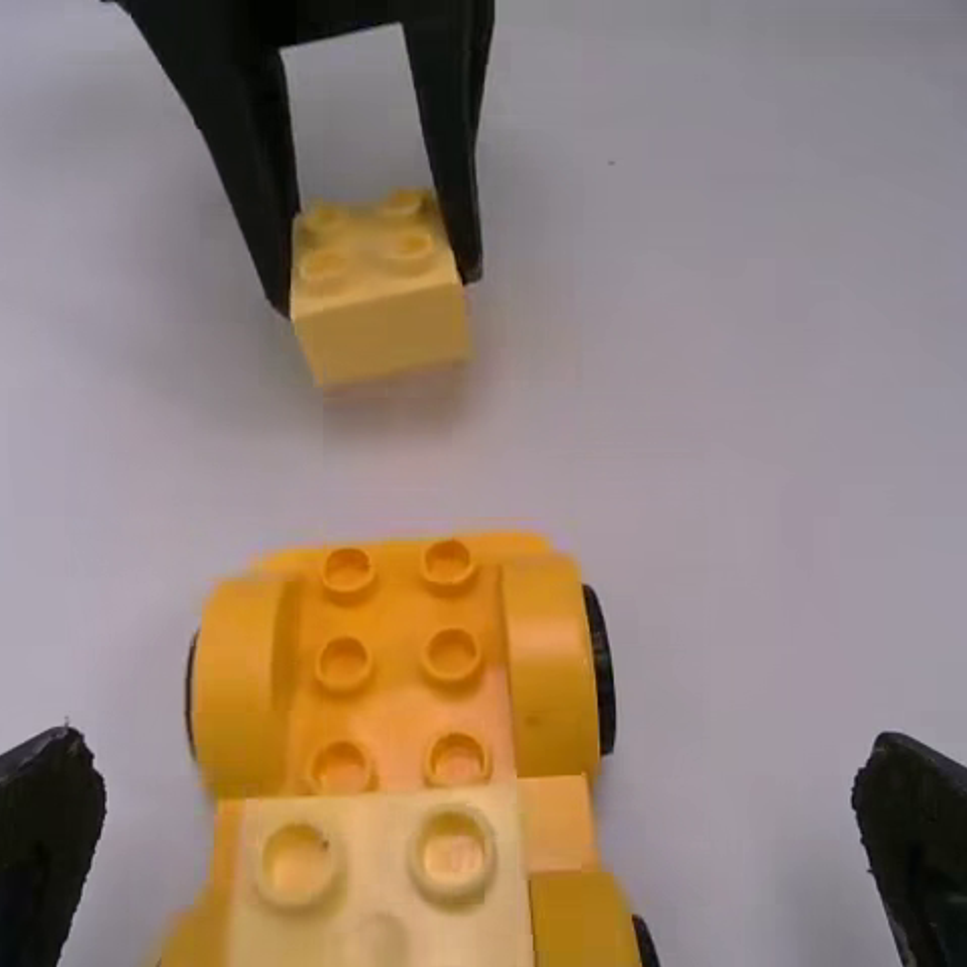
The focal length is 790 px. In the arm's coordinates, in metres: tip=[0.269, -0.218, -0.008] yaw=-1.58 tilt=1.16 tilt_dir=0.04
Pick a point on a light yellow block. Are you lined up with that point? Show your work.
Light yellow block: at (382, 889)
Where the gripper would land if lowered straight down: (473, 778)
Error right in the image: about -0.010 m
Error up in the image: about -0.013 m
Image right, in the arm's axes = (cos(yaw), sin(yaw)) = (cos(-1.58), sin(-1.58)) = (-0.009, -1.000)
Image up, in the arm's axes = (-sin(yaw), cos(yaw)) = (1.000, -0.009)
Move = error right * image right + error up * image up = -0.010 * (-0.009, -1.000) + (-0.013) * (1.000, -0.009) = (-0.013, 0.010) m
New position = tip + move = (0.269, -0.218) + (-0.013, 0.010) = (0.256, -0.208) m
Length of the move = sqrt((-0.013)^2 + 0.010^2) = 0.016 m
Lined up (within 0.02 m)? 0.016 < 0.02, so yes
